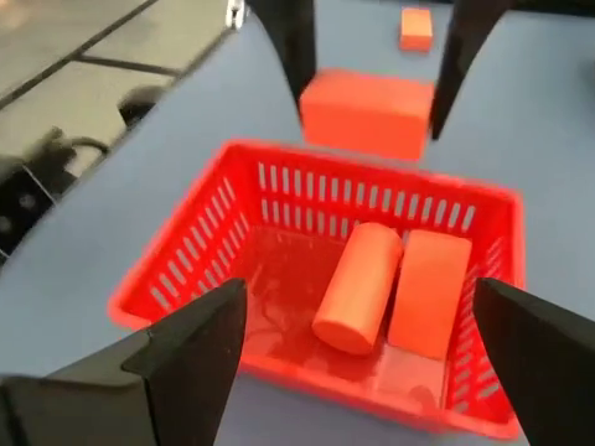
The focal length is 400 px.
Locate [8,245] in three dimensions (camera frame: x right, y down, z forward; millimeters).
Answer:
(-156, 12, 225)

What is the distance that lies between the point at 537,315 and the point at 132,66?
2.21 m

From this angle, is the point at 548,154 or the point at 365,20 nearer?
the point at 548,154

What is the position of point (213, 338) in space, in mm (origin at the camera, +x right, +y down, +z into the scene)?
(-17, 23, 82)

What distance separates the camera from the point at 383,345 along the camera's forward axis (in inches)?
7.41

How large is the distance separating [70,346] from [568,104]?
0.38 meters

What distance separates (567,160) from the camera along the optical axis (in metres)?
0.27

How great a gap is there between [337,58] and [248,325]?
0.27m

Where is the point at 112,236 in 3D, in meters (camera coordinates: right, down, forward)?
(-0.110, 0.008, 0.245)

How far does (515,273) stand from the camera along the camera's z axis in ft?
0.48

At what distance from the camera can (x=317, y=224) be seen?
22.8cm

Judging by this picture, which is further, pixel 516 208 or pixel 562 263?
pixel 562 263

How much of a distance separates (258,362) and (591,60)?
40.2 centimetres

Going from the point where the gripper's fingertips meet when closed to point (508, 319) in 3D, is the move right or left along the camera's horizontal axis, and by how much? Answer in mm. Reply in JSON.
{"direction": "right", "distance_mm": 30}

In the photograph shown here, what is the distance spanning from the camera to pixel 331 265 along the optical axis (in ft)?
0.72

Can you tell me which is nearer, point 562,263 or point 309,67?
point 309,67

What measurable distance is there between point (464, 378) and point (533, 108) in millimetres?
241

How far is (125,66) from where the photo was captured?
1970 mm

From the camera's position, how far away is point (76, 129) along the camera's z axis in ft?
5.42

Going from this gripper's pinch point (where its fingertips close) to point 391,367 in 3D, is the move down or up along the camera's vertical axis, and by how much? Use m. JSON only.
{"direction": "down", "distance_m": 0.047}

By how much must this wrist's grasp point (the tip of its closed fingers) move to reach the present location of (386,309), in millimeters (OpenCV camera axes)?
(27, 23, 87)

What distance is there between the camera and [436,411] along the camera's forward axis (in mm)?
122

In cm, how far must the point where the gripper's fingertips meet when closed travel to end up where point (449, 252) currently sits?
8.8

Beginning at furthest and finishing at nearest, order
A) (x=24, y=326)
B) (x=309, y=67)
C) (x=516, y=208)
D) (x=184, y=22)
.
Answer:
1. (x=184, y=22)
2. (x=24, y=326)
3. (x=309, y=67)
4. (x=516, y=208)

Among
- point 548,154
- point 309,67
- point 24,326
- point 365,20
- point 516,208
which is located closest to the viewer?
point 516,208

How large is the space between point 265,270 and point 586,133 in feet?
0.84

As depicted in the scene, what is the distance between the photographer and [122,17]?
2.33 m
